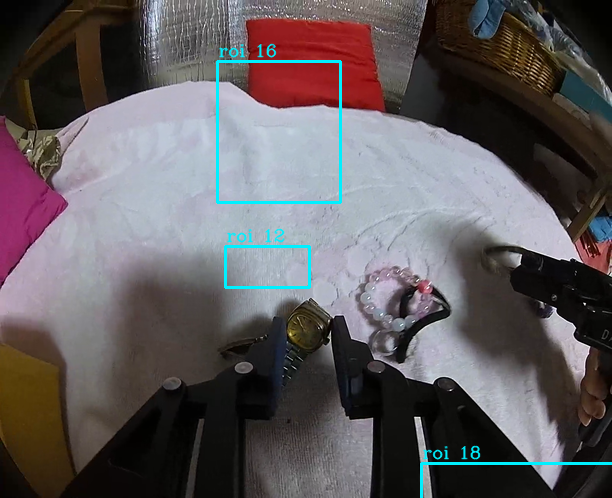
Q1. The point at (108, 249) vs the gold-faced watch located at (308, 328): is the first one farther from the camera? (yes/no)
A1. yes

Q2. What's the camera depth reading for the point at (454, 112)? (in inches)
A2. approx. 28.8 inches

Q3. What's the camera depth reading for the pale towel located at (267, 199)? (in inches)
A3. approx. 7.8 inches

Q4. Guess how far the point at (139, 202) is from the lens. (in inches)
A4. approx. 7.8 inches

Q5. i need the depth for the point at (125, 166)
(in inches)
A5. approx. 10.6 inches

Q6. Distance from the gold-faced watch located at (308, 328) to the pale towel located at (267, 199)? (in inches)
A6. approx. 4.8 inches

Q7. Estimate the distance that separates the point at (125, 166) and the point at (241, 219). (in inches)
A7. approx. 11.0 inches

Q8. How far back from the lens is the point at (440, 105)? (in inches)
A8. approx. 29.5 inches

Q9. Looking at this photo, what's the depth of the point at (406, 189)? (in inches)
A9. approx. 8.9 inches

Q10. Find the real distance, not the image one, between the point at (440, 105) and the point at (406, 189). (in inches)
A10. approx. 37.7 inches

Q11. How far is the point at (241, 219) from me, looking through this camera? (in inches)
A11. approx. 7.2 inches

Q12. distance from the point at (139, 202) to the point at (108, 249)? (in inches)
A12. approx. 2.7 inches

